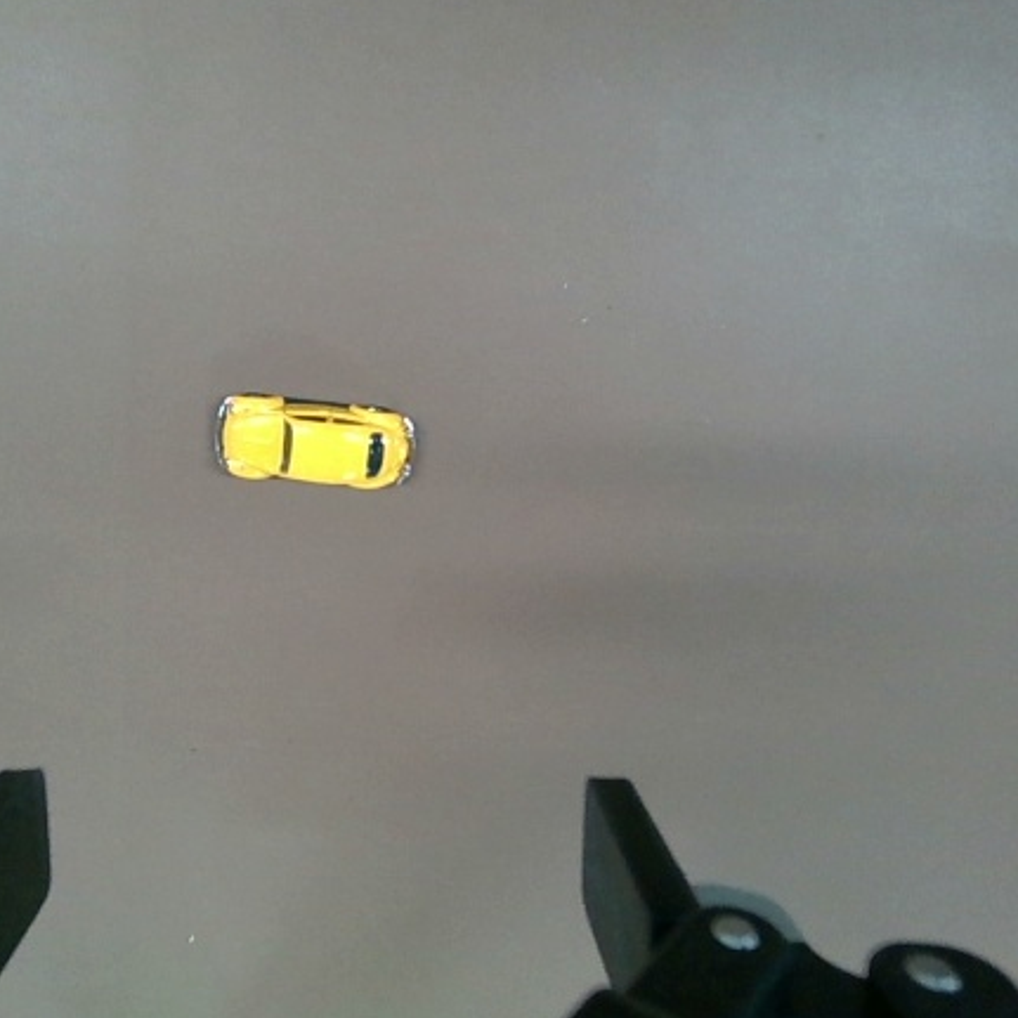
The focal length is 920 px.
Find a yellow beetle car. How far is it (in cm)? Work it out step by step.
Location: (270, 438)
Edge pixels: (215, 433), (415, 450)
Size in pixels = sqrt((415 - 215)^2 + (450 - 433)^2) = 201 px
Actual size ≈ 11.4 cm
Distance = focal length * actual size / size in pixels = 920 * 11.4 / 201 = 52.2 cm
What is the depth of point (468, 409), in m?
0.538
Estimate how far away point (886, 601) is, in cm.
57.8
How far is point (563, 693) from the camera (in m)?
0.580
